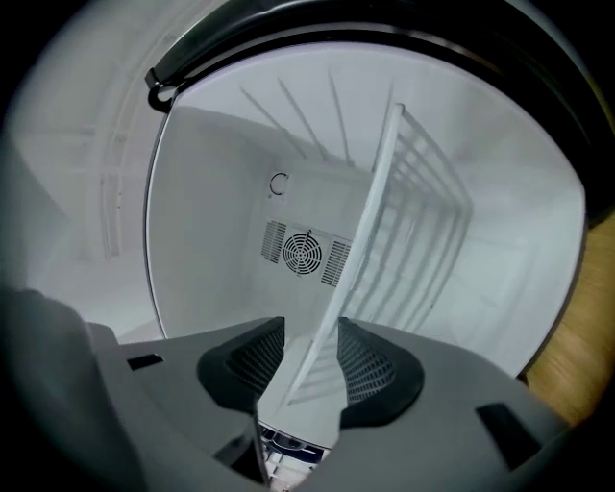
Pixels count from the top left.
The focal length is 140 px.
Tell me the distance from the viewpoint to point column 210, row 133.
14.3cm
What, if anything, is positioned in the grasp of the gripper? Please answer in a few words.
A white slatted rack
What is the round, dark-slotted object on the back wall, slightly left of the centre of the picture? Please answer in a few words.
A round vent grille
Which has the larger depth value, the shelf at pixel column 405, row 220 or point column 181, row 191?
The shelf at pixel column 405, row 220
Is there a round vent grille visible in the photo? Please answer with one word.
Yes
